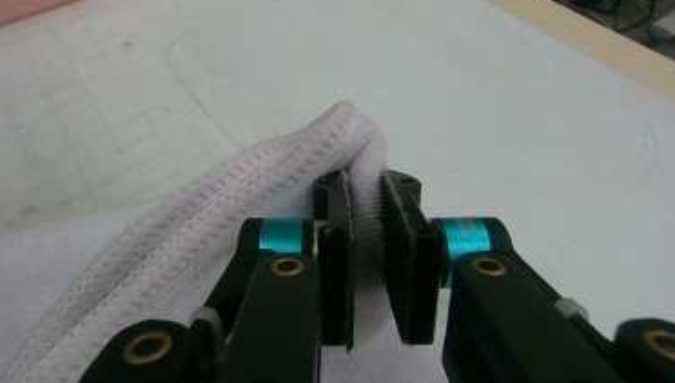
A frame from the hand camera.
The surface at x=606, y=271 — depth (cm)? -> 18.5 centimeters
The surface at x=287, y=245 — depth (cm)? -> 8.0 centimeters
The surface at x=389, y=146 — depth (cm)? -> 22.8 centimeters
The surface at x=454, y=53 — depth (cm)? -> 27.5 centimeters
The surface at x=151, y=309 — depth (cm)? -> 10.2 centimeters
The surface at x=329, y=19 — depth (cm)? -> 30.1 centimeters
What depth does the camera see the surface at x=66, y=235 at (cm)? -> 17.2 centimeters
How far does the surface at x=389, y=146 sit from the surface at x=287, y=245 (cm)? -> 15.7 centimeters
